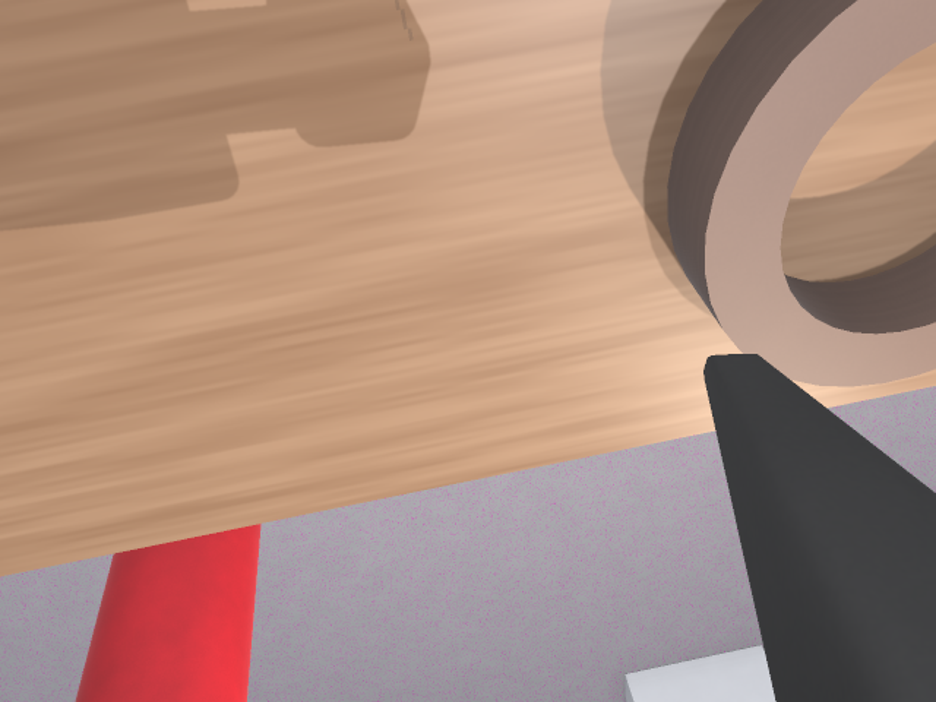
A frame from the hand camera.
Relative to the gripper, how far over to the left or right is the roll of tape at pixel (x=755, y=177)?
Right by 7.9 centimeters.
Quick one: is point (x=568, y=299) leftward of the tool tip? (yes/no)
No.
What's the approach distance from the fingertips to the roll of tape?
7.2 centimeters.
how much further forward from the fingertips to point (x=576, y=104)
9.3 centimeters.
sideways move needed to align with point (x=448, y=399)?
Right by 1.4 centimeters.
